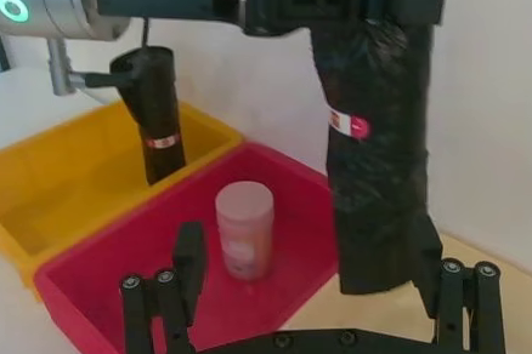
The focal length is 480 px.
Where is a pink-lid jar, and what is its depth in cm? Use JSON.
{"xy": [244, 203], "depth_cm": 40.6}
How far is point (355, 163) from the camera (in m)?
0.22
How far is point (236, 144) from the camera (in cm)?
50.3
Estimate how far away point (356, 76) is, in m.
0.20
